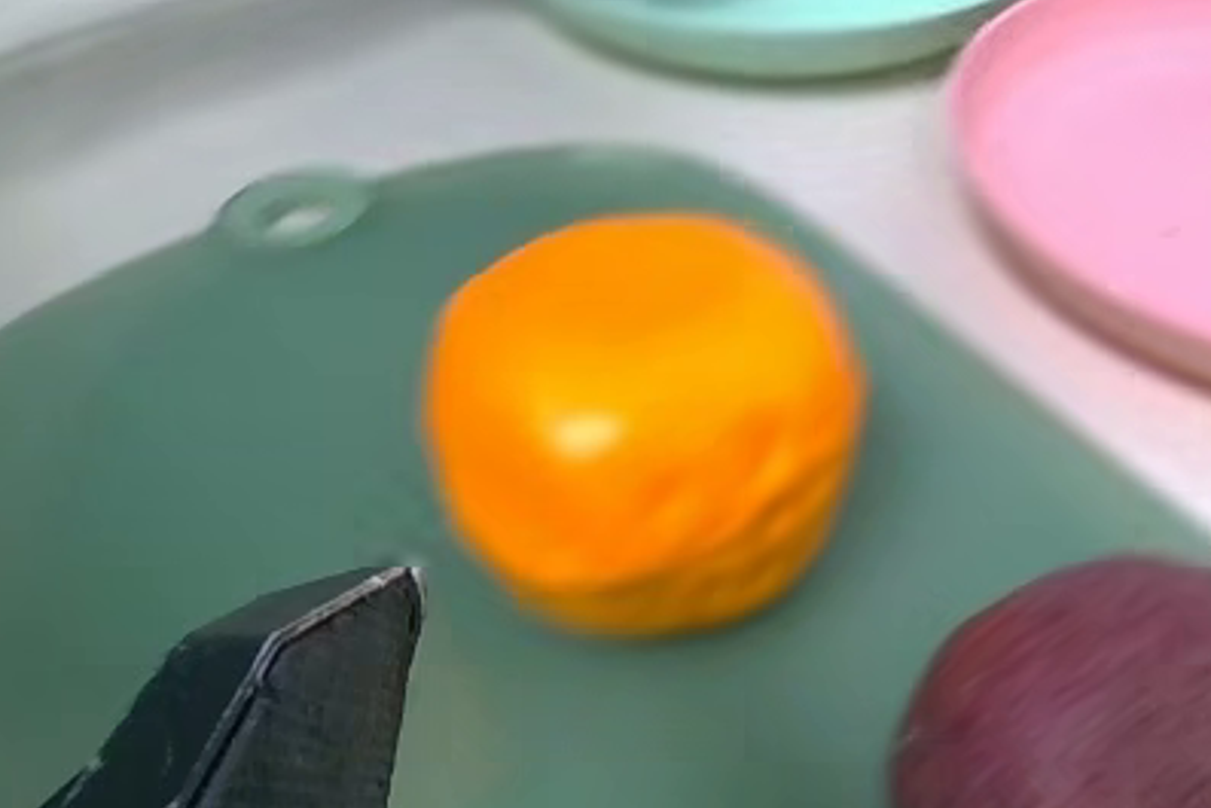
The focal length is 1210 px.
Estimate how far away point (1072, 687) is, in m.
0.156
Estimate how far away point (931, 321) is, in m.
0.276
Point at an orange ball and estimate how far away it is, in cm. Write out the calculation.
Location: (645, 388)
Opposite edges: (422, 423), (858, 423)
Span in the image = 858 - 422 = 436 px
Real span ≈ 7.1 cm
Distance from the camera = focal length × real span / span in the image = 1210 × 7.1 / 436 = 19.7 cm
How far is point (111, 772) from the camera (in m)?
0.065
